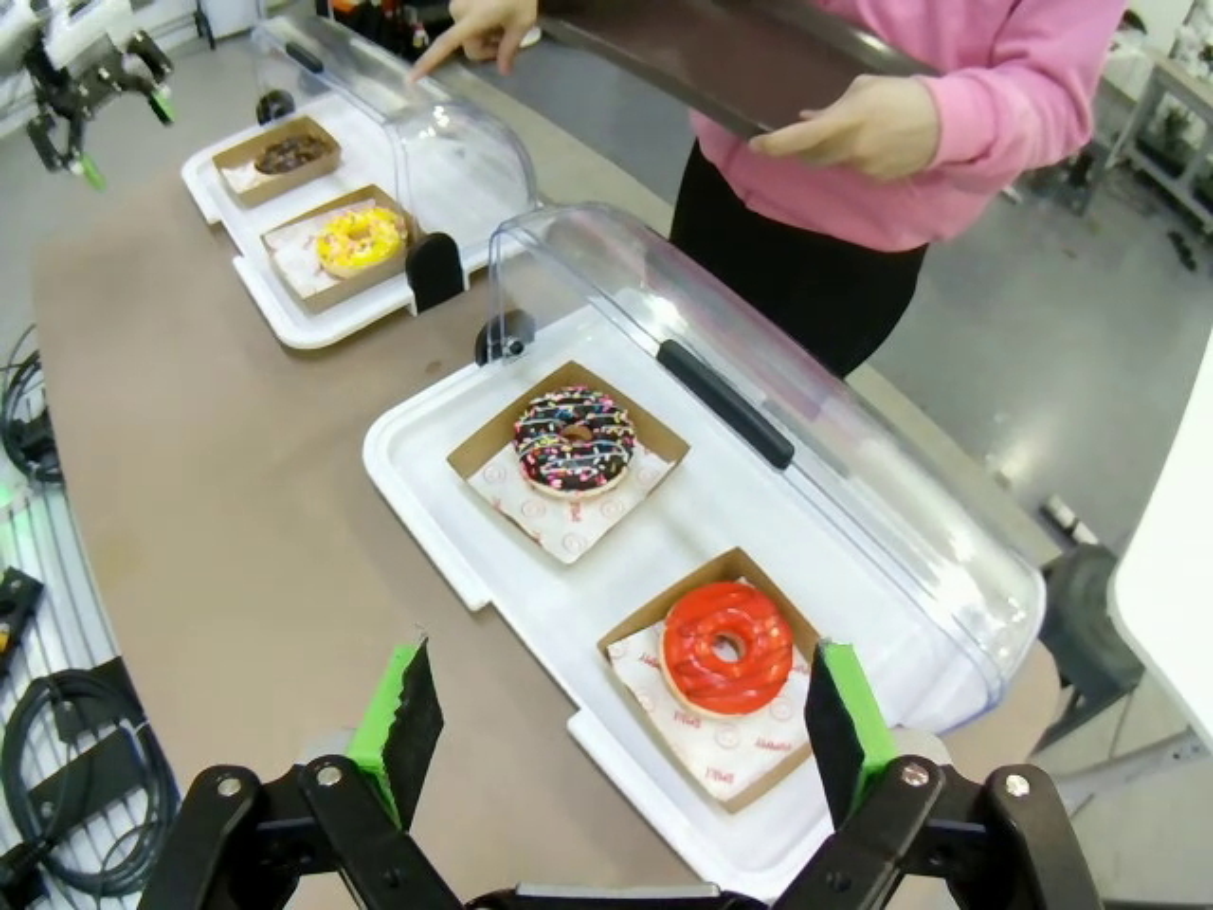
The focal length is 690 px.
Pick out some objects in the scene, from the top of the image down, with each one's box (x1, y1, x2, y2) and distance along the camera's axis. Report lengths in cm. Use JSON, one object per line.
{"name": "white tray with clear lid", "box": [182, 2, 538, 349], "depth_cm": 55.5}
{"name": "cardboard food tray", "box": [212, 116, 341, 207], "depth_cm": 69.5}
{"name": "brown chocolate donut", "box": [254, 135, 328, 174], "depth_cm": 72.5}
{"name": "cardboard food tray", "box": [262, 184, 423, 313], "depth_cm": 61.6}
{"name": "white tray with clear lid", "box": [364, 205, 1042, 897], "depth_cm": 30.5}
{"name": "yellow frosted donut", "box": [317, 207, 407, 279], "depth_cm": 64.1}
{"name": "cardboard food tray", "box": [447, 362, 690, 499], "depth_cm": 53.9}
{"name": "chocolate sprinkle donut", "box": [514, 387, 637, 495], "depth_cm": 51.7}
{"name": "red frosted donut", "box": [661, 582, 794, 715], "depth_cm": 45.1}

